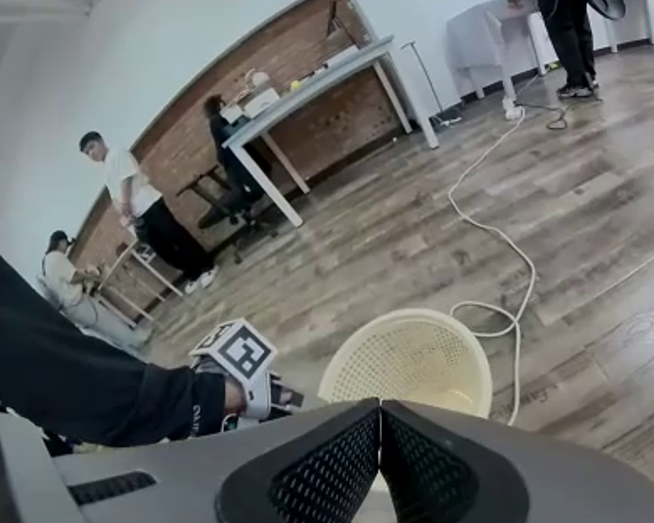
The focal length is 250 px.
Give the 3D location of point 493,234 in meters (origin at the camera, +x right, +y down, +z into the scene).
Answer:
(0.543, -0.094, 0.709)

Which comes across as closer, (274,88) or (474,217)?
(474,217)

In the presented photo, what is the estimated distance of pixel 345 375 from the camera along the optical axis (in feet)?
1.340

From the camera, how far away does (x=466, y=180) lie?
1.019m

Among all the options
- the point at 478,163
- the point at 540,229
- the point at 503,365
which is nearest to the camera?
the point at 503,365

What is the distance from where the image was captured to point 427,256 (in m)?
0.831

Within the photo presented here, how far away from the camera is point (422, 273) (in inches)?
31.05

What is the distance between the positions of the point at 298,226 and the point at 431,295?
129.0 cm

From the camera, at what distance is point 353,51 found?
1.531 m

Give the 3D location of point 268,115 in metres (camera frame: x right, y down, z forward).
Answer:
(-0.372, -0.852, 1.394)

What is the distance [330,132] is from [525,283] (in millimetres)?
2043

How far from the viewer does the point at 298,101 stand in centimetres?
136.8

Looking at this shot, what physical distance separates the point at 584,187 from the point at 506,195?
29.2 centimetres

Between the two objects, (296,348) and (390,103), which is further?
(390,103)

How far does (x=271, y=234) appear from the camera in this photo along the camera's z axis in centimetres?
206.0

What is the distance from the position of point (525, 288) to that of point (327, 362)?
62.1cm

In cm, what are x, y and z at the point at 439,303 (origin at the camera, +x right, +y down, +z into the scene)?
(31.8, 12.1, 66.1)

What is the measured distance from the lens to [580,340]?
1.134 ft

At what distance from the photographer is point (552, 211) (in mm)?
607

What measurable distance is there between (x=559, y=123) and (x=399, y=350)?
1.519 meters

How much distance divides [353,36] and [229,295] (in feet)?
7.088

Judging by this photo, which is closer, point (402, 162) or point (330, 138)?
point (402, 162)

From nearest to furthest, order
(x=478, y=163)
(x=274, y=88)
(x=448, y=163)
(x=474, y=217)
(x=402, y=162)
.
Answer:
(x=474, y=217) → (x=478, y=163) → (x=448, y=163) → (x=402, y=162) → (x=274, y=88)
